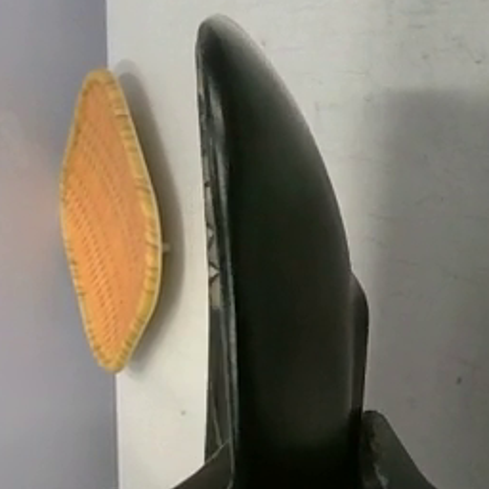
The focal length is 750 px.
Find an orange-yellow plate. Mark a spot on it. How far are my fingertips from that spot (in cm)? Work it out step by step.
Where the fingertips would meet: at (318, 430), depth ≈ 14.9 cm
Orange-yellow plate: at (111, 218), depth ≈ 60.1 cm
Ahead = object depth − fingertip depth = 60.1 − 14.9 = 45.2 cm
Right of the fingertips ≈ -18.6 cm
Down from the fingertips ≈ -12.0 cm
Total distance = √(ahead² + right² + down²) = √(45.2² + (-18.6)² + (-12.0)²) = 50.3 cm
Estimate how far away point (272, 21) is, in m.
0.376
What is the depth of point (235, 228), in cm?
10.5
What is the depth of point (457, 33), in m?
0.270
